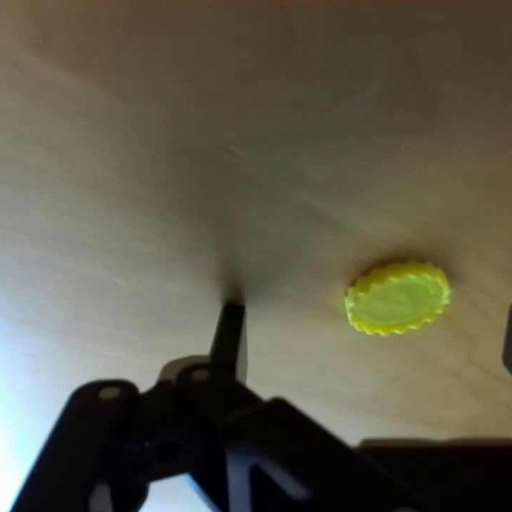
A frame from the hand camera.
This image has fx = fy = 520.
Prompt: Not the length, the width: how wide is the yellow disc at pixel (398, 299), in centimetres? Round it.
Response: 3 centimetres

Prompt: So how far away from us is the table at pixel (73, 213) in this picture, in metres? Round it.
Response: 0.12 metres

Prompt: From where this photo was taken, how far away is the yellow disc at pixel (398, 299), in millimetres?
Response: 150 millimetres

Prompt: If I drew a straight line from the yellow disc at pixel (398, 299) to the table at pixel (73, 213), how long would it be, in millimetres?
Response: 90 millimetres

